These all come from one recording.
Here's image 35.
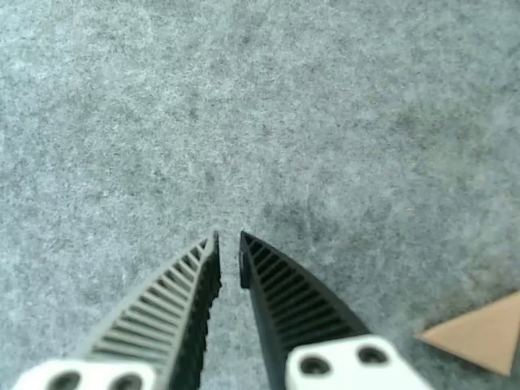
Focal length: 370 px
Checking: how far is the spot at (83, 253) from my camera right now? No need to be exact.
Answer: 16cm
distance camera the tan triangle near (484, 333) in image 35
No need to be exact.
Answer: 14cm
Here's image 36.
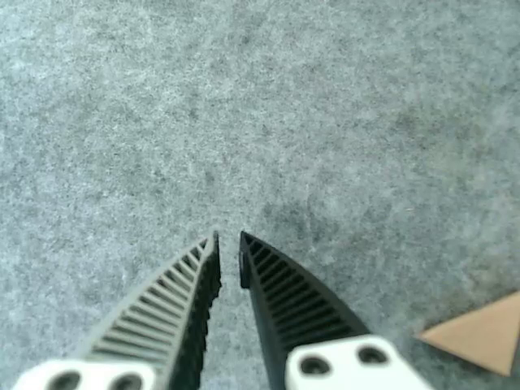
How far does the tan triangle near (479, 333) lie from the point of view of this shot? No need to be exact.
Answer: 14cm
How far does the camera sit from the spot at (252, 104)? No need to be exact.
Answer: 17cm
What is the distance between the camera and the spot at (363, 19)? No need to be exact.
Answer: 17cm
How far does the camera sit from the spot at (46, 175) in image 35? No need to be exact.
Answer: 17cm
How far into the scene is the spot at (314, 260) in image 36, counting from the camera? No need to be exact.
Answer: 15cm
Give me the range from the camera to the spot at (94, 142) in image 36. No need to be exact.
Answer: 17cm
